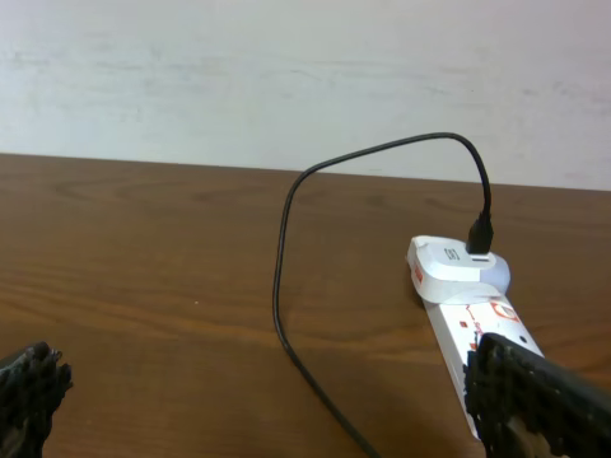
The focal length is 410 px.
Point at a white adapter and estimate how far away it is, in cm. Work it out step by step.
Position in the image: (461, 280)
Edges: (438, 340), (514, 310)
Apparent size = sqrt((514 - 438)**2 + (340 - 310)**2) = 82 px
Physical size ~ 6.7 cm
Depth = focal length * physical size / apparent size = 410 * 6.7 / 82 = 33.5 cm
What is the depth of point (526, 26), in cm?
49.3
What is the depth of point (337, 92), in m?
0.552
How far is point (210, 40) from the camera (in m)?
0.539
